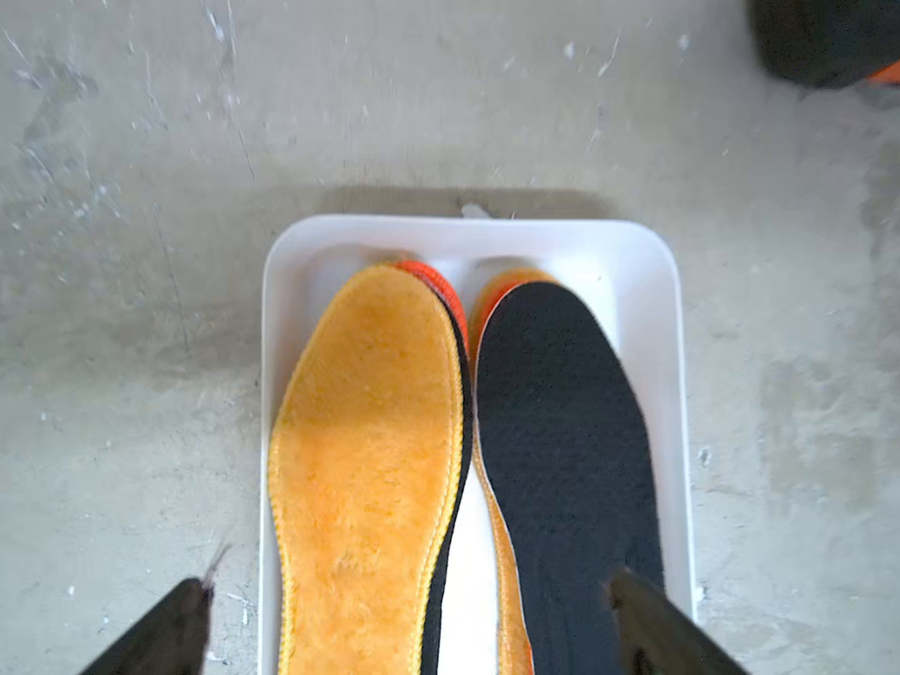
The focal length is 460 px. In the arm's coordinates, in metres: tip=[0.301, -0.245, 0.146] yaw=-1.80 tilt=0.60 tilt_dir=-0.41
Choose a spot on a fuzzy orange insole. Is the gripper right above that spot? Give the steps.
Fuzzy orange insole: pixel (364, 456)
Spot straight below the gripper: (392, 506)
Gap right in the picture ≈ -0.012 m
Gap up in the picture ≈ 0.019 m
Picture right, in the arm's axes = (cos(yaw), sin(yaw)) = (cos(-1.80), sin(-1.80)) = (-0.227, -0.974)
Picture up, in the arm's axes = (-sin(yaw), cos(yaw)) = (0.974, -0.227)
Move = gap right * picture right + gap up * picture up = -0.012 * (-0.227, -0.974) + 0.019 * (0.974, -0.227) = (0.021, 0.007) m
Goal = tip + move = (0.301, -0.245) + (0.021, 0.007) = (0.322, -0.238) m
Distance to move = sqrt(0.021^2 + 0.007^2) = 0.022 m
Lined up (within 0.02 m)? 0.022 >= 0.02, so no
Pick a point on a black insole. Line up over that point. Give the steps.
Black insole: pixel (561, 442)
Spot straight below the gripper: (392, 506)
Gap right in the picture ≈ 0.079 m
Gap up in the picture ≈ 0.023 m
Picture right, in the arm's axes = (cos(yaw), sin(yaw)) = (cos(-1.80), sin(-1.80)) = (-0.227, -0.974)
Picture up, in the arm's axes = (-sin(yaw), cos(yaw)) = (0.974, -0.227)
Move = gap right * picture right + gap up * picture up = 0.079 * (-0.227, -0.974) + 0.023 * (0.974, -0.227) = (0.004, -0.082) m
Goal = tip + move = (0.301, -0.245) + (0.004, -0.082) = (0.305, -0.327) m
Distance to move = sqrt(0.004^2 + (-0.082)^2) = 0.082 m
Lined up already (within 0.02 m)? 0.082 >= 0.02, so no
